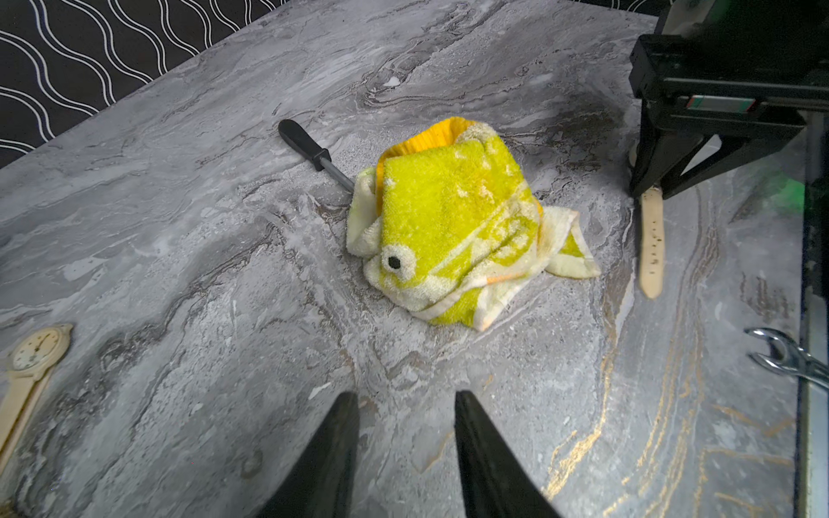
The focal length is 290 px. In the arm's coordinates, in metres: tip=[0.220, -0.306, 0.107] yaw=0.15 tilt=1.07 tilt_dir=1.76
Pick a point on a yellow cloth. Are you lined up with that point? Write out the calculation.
Yellow cloth: at (453, 232)
Where the gripper would land if lowered vertically: (422, 430)
Error right in the picture ≈ 0.025 m
Error up in the picture ≈ 0.092 m
Picture right, in the arm's axes = (cos(yaw), sin(yaw)) = (cos(0.15), sin(0.15)) = (0.989, 0.149)
Picture up, in the arm's axes = (-sin(yaw), cos(yaw)) = (-0.149, 0.989)
Move = error right × picture right + error up × picture up = 0.025 × (0.989, 0.149) + 0.092 × (-0.149, 0.989) = (0.011, 0.095) m
Goal = tip + move = (0.220, -0.306) + (0.011, 0.095) = (0.231, -0.211) m
Distance to move = √(0.011² + 0.095²) = 0.096 m
Lined up (within 0.02 m)? 0.096 ≥ 0.02, so no
